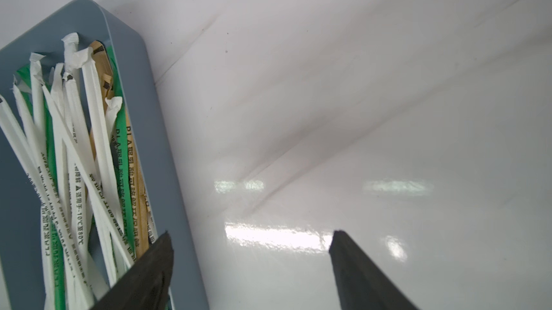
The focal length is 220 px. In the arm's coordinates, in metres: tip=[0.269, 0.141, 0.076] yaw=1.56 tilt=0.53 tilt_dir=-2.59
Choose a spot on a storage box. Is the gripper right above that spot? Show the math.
Storage box: pixel (8, 192)
Where the gripper would land: (280, 203)
Offset right in the picture ≈ -0.254 m
Offset up in the picture ≈ -0.008 m, after correcting for the viewing angle (in raw pixels, the point is above the landing spot)
Picture right, in the arm's axes = (cos(yaw), sin(yaw)) = (cos(1.56), sin(1.56)) = (0.011, 1.000)
Picture up, in the arm's axes = (-sin(yaw), cos(yaw)) = (-1.000, 0.011)
Move = offset right × picture right + offset up × picture up = -0.254 × (0.011, 1.000) + (-0.008) × (-1.000, 0.011) = (0.005, -0.254) m
New position = tip + move = (0.269, 0.141) + (0.005, -0.254) = (0.274, -0.113) m
Length of the move = √(0.005² + (-0.254)²) = 0.254 m
Lined up (within 0.02 m)? 0.254 ≥ 0.02, so no
